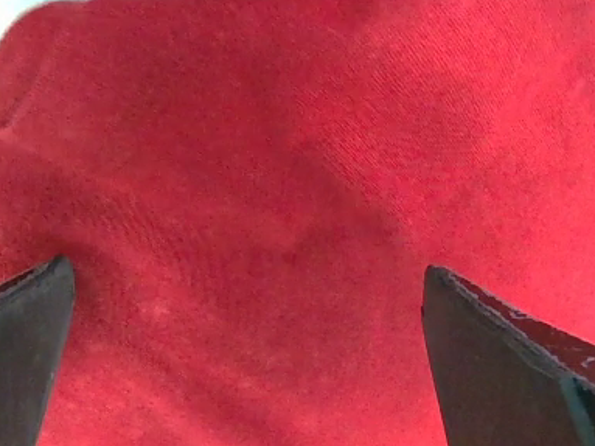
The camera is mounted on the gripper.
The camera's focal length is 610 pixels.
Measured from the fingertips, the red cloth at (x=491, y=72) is 8 cm away.
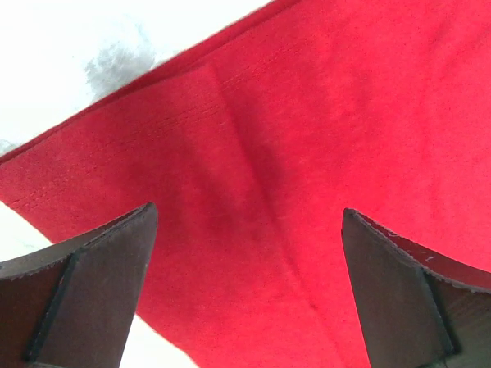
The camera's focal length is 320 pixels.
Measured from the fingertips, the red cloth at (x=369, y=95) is 13 cm away.
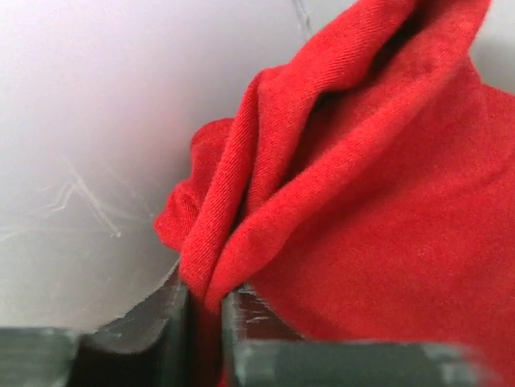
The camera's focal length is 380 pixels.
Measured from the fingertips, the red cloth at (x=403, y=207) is 9 cm away.
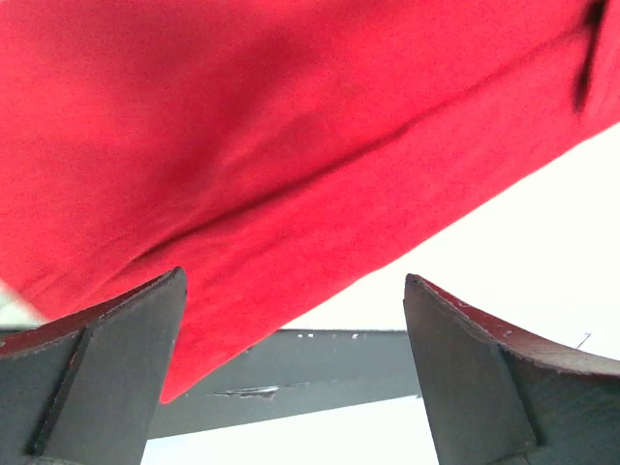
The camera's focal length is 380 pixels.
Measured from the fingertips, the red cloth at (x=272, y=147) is 9 cm away.
